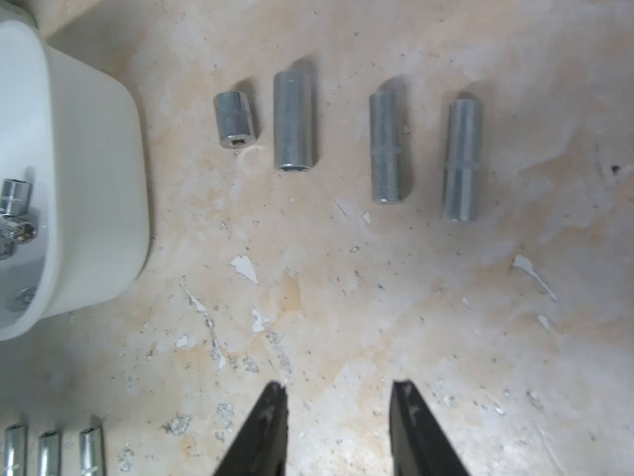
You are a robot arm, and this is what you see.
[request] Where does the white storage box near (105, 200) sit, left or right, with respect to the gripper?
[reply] Left
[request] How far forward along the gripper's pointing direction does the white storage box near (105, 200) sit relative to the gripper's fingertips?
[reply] 112 millimetres
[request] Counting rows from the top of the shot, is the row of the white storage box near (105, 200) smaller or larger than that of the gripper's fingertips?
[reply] Smaller
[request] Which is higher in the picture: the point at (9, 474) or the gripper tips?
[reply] The gripper tips
